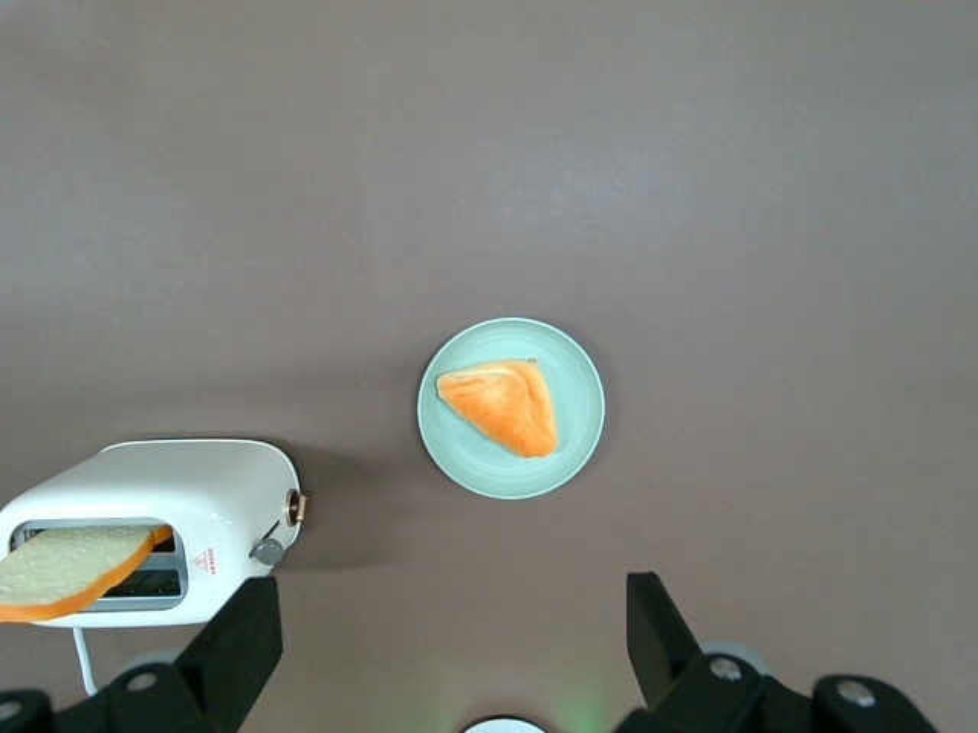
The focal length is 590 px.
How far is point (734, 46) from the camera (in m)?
0.592
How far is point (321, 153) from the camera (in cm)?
60.3
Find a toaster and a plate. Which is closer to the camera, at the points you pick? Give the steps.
Toaster: pixel (229, 497), depth ~ 52.4 cm
Plate: pixel (474, 458), depth ~ 65.1 cm
Depths: 52.4 < 65.1
Closer: toaster
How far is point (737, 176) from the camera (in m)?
0.613
